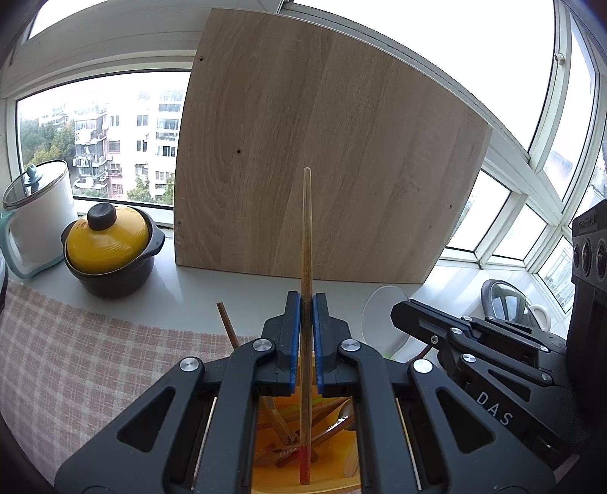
- From this vantage point, how far off is the big wooden board near 323,152?
A. 162 mm
B. 319 mm
C. 627 mm
D. 82 mm
- B
- how about the yellow lid near 108,243, is it farther than 500 mm from the camera
A. No
B. Yes
- A
- Any idea how far the yellow lid near 108,243 is from the spot at pixel 193,199?
A. 146 mm
B. 76 mm
- A
- Give me the depth of the spot at pixel 193,199.
A. 168 mm
B. 47 mm
C. 89 mm
D. 318 mm
- D
